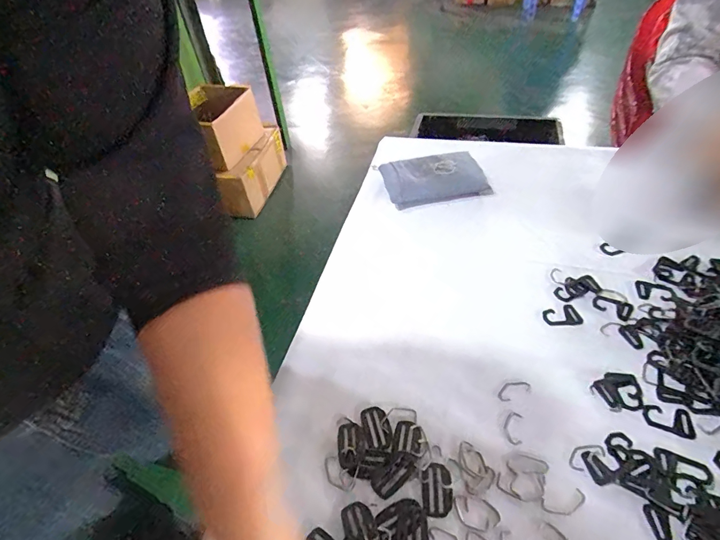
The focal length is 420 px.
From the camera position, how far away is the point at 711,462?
0.38 metres

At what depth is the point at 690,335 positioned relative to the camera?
0.46 meters

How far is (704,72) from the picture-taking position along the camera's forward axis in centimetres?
68.6

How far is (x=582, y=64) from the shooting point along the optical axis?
2121mm

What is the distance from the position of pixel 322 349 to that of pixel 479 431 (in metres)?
0.20

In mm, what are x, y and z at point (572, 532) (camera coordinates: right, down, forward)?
(180, 223, 356)

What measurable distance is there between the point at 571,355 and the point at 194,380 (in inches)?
16.25

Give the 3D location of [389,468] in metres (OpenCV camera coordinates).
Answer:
(0.028, 0.191, 0.404)

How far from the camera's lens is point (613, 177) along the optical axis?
0.75 metres

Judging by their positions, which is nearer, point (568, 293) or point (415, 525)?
point (415, 525)

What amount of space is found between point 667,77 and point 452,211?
0.42 metres

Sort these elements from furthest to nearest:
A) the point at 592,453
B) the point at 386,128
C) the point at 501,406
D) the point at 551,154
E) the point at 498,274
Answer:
the point at 386,128 > the point at 551,154 > the point at 498,274 > the point at 501,406 > the point at 592,453

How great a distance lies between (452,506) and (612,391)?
210 millimetres

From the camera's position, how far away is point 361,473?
15.90 inches

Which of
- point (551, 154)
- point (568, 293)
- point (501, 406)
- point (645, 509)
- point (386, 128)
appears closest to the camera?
point (645, 509)

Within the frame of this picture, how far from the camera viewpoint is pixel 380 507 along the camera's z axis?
1.256 ft

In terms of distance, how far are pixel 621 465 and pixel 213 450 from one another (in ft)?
1.22

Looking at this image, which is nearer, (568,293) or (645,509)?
(645,509)

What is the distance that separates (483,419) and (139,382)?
0.33m

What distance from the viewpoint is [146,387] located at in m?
0.37

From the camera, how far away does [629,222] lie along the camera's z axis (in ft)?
2.63

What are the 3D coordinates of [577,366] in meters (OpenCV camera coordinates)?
(0.240, 0.106, 0.463)

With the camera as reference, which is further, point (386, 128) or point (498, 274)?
point (386, 128)
